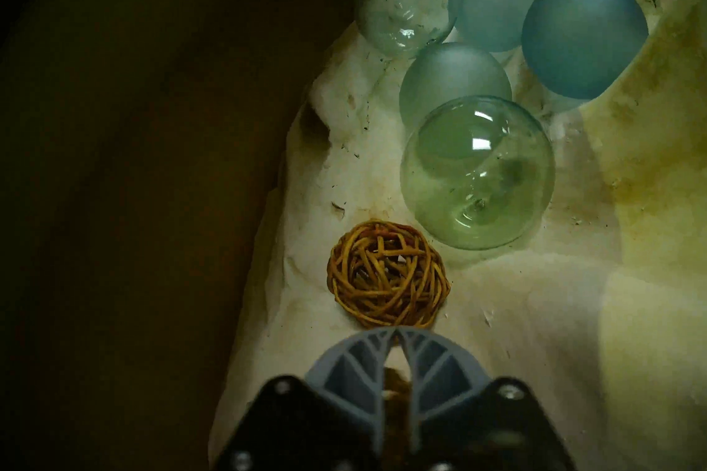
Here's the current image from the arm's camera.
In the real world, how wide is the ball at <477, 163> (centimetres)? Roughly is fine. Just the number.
10
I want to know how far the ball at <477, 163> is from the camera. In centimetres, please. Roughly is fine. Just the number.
18
